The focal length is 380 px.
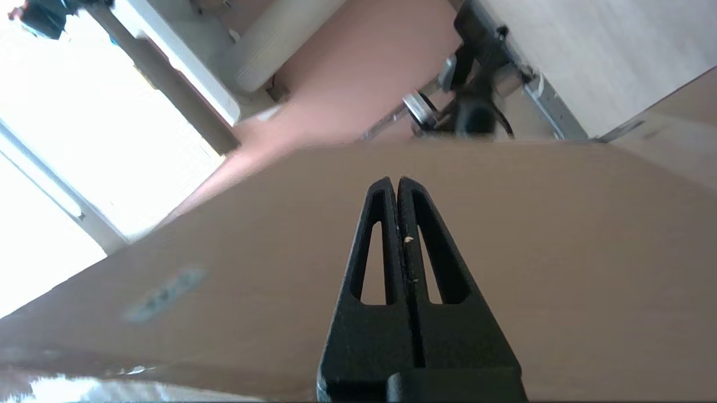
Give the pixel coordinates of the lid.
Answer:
[165,293]

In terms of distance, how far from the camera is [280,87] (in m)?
1.46

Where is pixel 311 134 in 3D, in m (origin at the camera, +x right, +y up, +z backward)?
(-0.186, 0.267, -1.493)

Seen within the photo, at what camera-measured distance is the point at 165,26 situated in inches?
41.51

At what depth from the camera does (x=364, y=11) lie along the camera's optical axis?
1306mm

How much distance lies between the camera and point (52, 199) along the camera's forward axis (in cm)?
180.3

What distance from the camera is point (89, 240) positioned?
182.0 centimetres

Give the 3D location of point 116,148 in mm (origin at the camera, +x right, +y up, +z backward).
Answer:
(-1082, 239, -1680)

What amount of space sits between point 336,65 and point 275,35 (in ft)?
0.96

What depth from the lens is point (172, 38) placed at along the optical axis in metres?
1.06

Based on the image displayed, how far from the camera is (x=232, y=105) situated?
1.13 meters

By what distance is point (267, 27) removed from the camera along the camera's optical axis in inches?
45.05

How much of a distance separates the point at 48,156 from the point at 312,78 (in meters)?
1.33

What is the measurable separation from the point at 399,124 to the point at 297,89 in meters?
0.42

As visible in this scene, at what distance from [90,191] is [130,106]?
0.48m
